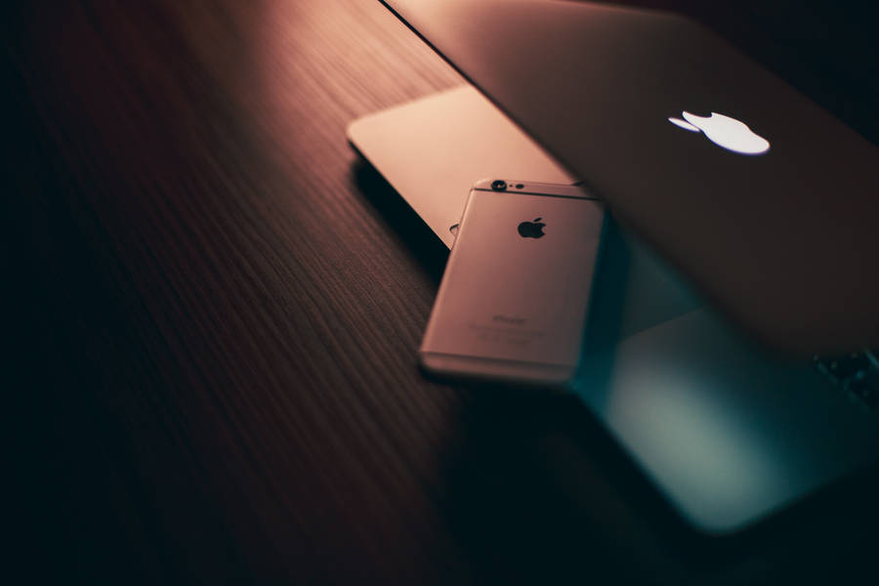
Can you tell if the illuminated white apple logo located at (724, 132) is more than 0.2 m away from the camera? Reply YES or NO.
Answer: YES
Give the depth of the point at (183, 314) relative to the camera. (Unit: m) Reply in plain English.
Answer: From where the picture was taken, the point at (183, 314) is about 0.466 m away.
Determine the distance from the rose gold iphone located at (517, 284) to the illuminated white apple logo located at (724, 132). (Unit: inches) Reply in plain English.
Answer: The rose gold iphone located at (517, 284) and the illuminated white apple logo located at (724, 132) are 4.6 in apart.
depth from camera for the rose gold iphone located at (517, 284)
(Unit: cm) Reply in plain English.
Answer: Seen from the camera, the rose gold iphone located at (517, 284) lies at a depth of 43.7 cm.
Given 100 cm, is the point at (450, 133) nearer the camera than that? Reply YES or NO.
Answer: YES
